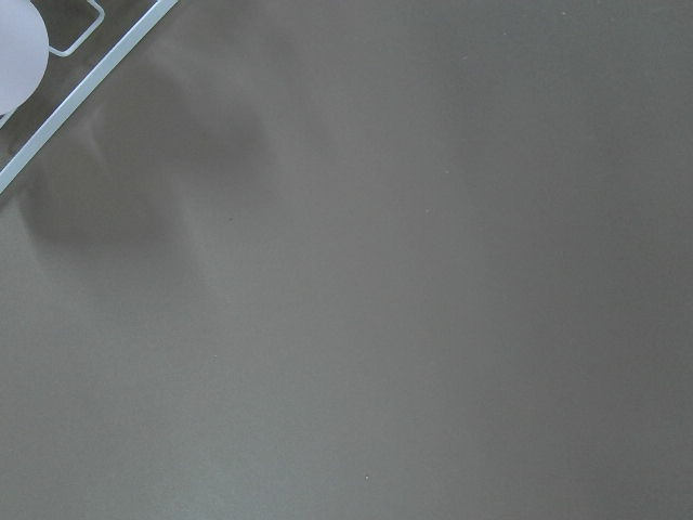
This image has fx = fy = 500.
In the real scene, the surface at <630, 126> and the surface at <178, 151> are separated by 31.6cm, point to point.
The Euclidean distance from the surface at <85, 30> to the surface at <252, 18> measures 12.0cm.
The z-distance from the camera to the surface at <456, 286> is 35.2cm.
